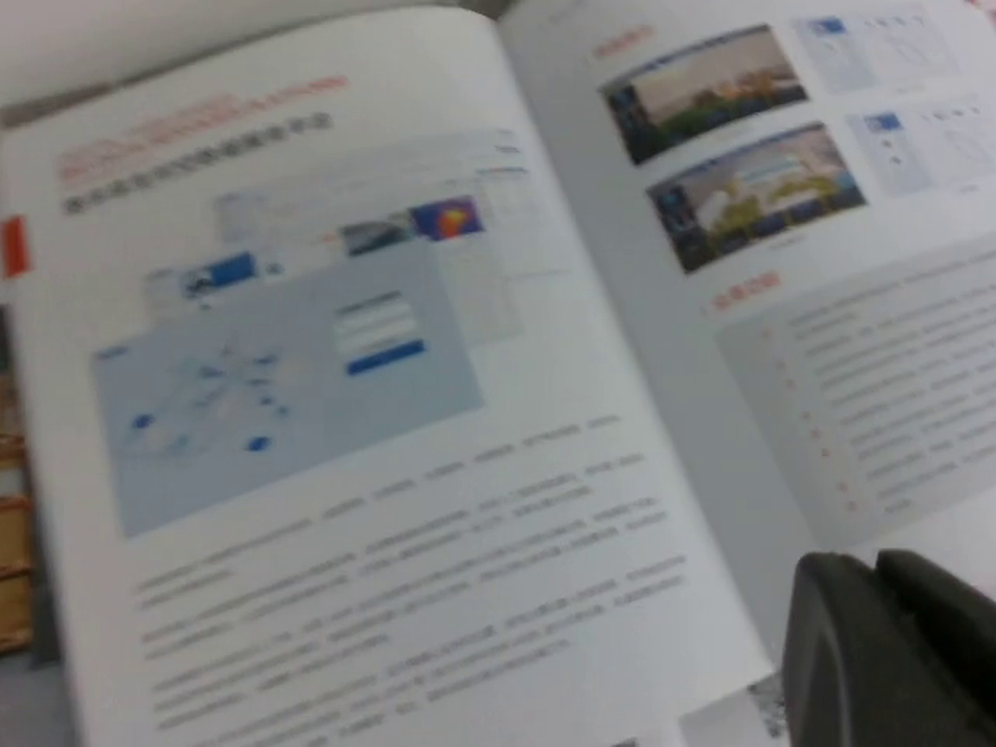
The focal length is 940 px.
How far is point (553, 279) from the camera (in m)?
0.360
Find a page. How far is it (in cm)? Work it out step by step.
Pixel: (364, 489)
Edge pixels: (37, 463), (632, 360)
Apparent span = sqrt((632 - 37)^2 + (463 - 360)^2) = 604 px
Physical span ≈ 21.4 cm
Distance = focal length * physical span / apparent span = 940 * 21.4 / 604 = 33.3 cm
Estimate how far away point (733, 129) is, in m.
0.351
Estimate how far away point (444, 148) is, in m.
0.379
